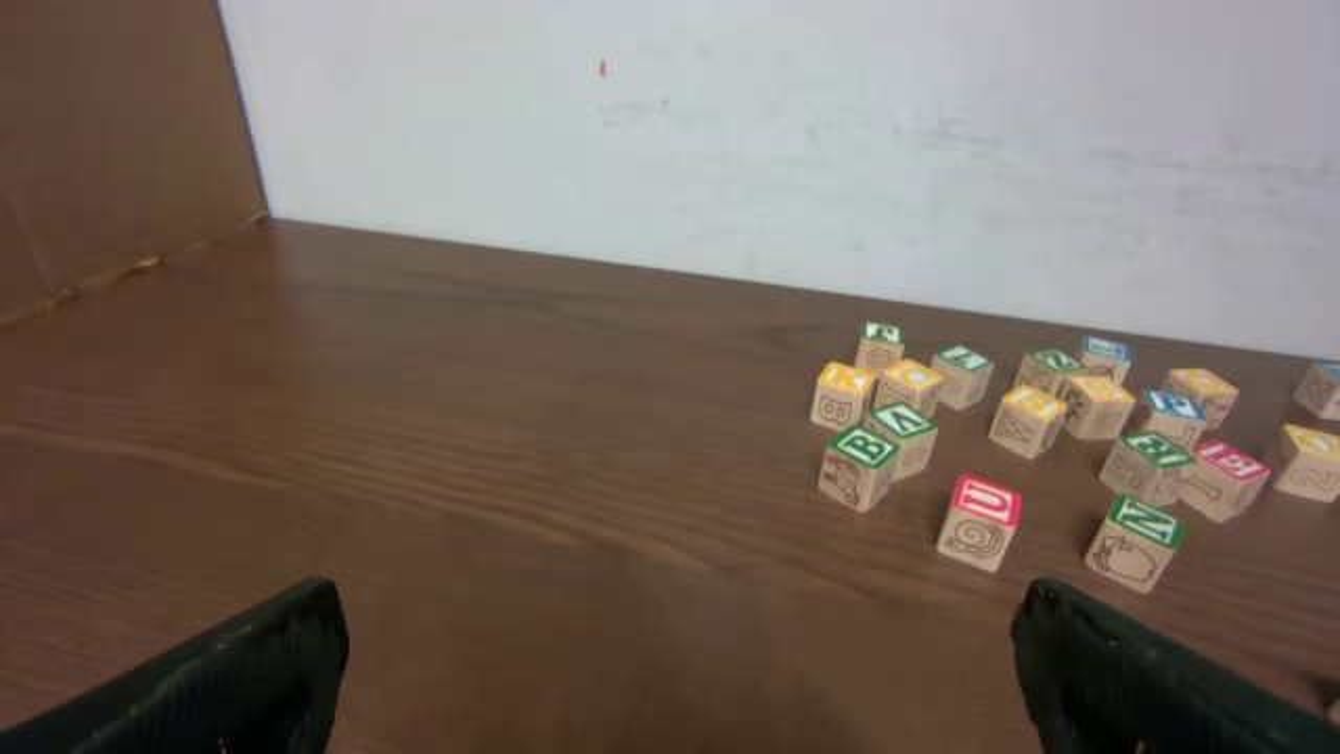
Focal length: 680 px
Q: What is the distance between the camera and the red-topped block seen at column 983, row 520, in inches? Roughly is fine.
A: 13 inches
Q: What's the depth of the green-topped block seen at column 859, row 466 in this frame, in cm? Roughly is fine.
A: 35 centimetres
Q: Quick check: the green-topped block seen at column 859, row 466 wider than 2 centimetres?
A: yep
